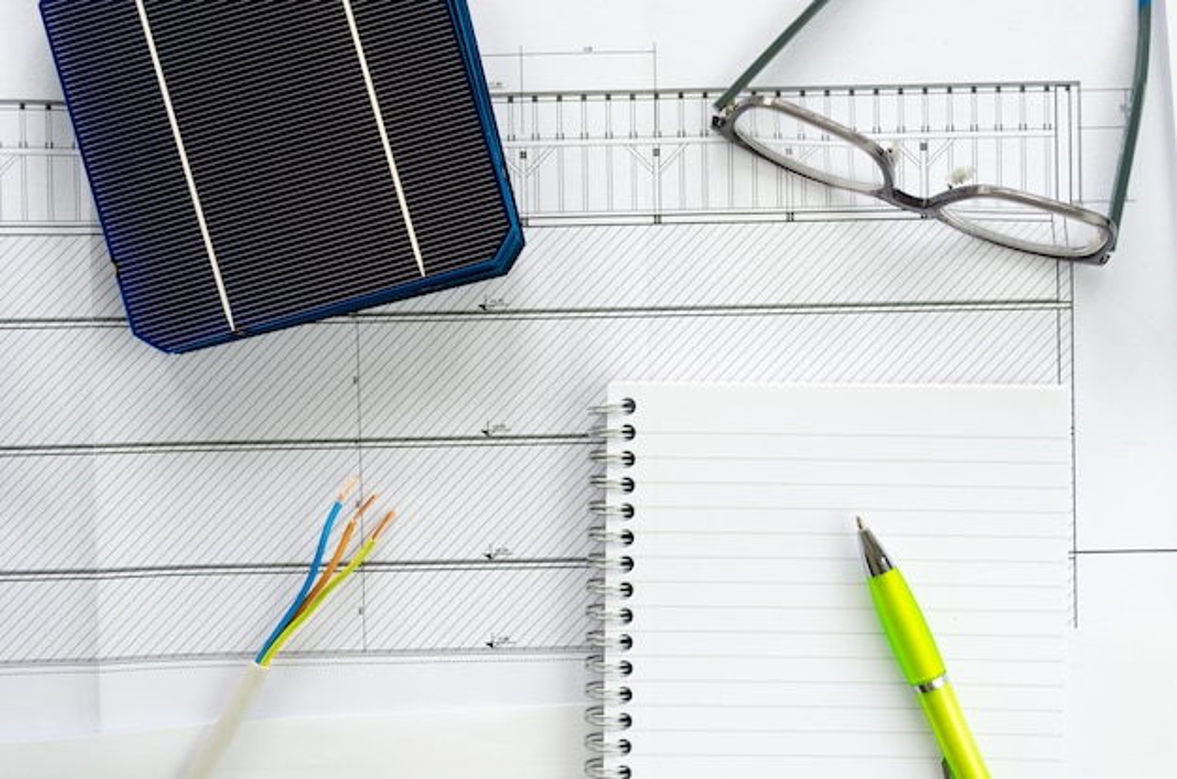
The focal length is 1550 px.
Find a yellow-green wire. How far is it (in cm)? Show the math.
Pixel: (316, 603)
Opposite edges: (260, 665), (375, 539)
Size in pixels = √((375 − 260)² + (665 − 539)²) = 171 px
Physical size ≈ 5.4 cm
Distance = focal length × physical size / size in pixels = 1550 × 5.4 / 171 = 48.9 cm
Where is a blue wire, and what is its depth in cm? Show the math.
Pixel: (305, 584)
Opposite edges: (260, 661), (343, 505)
Size in pixels = √((343 − 260)² + (661 − 505)²) = 177 px
Physical size ≈ 5.6 cm
Distance = focal length × physical size / size in pixels = 1550 × 5.6 / 177 = 49.0 cm
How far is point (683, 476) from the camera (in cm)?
48.8
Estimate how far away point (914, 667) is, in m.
0.47
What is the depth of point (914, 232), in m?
0.50
